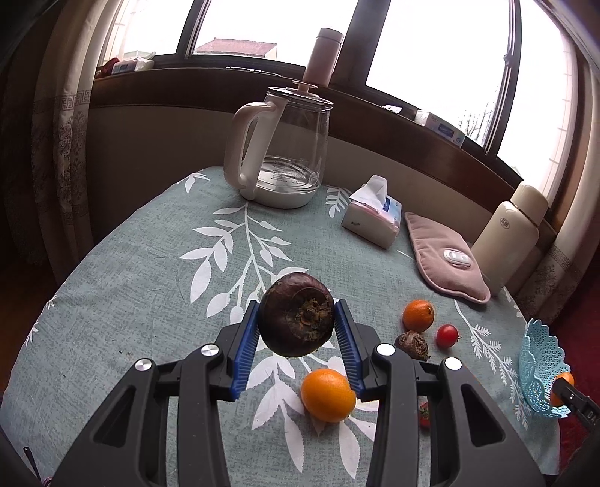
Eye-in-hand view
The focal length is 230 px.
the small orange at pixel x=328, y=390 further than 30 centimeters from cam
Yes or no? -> no
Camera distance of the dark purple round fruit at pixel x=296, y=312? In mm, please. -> Maybe 104 millimeters.
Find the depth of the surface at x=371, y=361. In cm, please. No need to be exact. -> Around 7 centimeters.
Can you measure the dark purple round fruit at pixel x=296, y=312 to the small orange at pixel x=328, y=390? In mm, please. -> It comes to 75 millimeters.
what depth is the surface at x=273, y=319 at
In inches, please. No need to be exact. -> Maybe 4 inches.
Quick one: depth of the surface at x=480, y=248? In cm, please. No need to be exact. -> Estimated at 38 centimeters.
